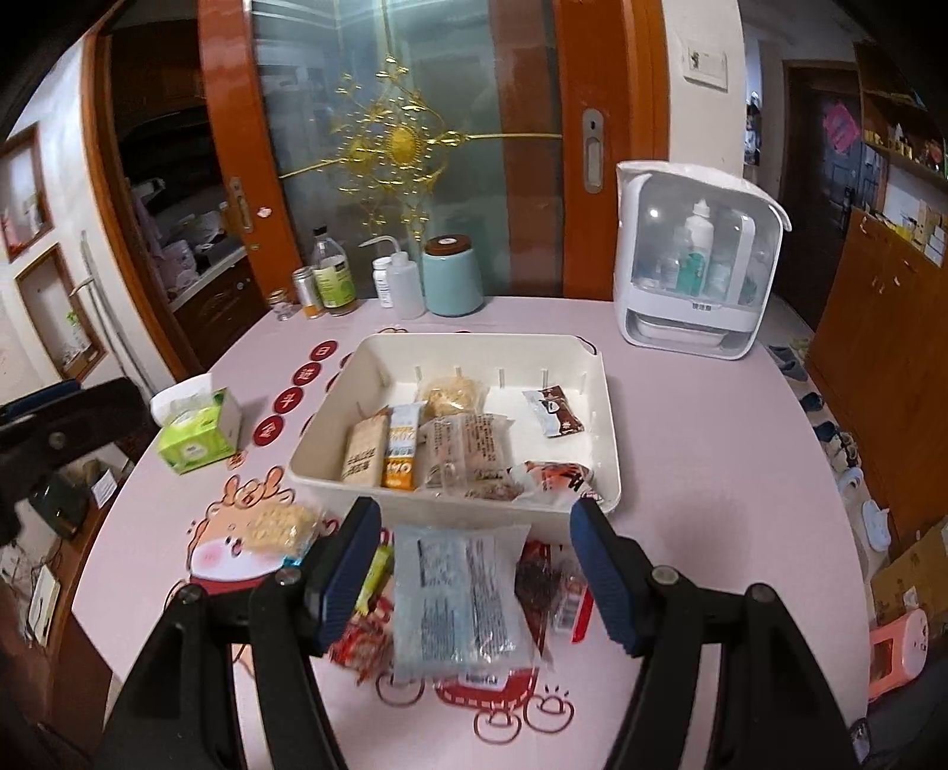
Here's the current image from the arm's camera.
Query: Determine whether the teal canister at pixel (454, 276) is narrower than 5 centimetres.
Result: Nope
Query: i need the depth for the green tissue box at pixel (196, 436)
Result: Approximately 40.6 centimetres
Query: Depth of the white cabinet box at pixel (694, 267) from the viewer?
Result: Approximately 44.6 centimetres
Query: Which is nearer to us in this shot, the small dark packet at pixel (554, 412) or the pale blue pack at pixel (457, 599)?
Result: The pale blue pack
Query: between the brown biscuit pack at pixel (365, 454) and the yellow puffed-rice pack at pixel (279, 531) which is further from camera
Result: The brown biscuit pack
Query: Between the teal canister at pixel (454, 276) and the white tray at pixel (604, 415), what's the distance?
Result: Approximately 38.5 centimetres
